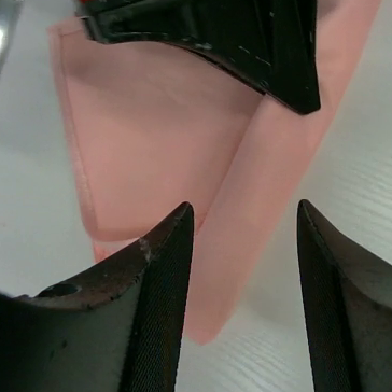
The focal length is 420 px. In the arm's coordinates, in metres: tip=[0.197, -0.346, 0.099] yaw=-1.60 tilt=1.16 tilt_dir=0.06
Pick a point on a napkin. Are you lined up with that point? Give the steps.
Napkin: at (154, 145)
Spot straight below the gripper: (275, 234)
Gap right in the image ≈ -0.073 m
Gap up in the image ≈ 0.055 m
Image right, in the arm's axes = (cos(yaw), sin(yaw)) = (cos(-1.60), sin(-1.60)) = (-0.029, -1.000)
Image up, in the arm's axes = (-sin(yaw), cos(yaw)) = (1.000, -0.029)
Move = gap right × image right + gap up × image up = -0.073 × (-0.029, -1.000) + 0.055 × (1.000, -0.029) = (0.057, 0.071) m
Goal = tip + move = (0.197, -0.346) + (0.057, 0.071) = (0.254, -0.275) m
Distance to move = √(0.057² + 0.071²) = 0.091 m
Lined up (within 0.02 m)? 0.091 ≥ 0.02, so no
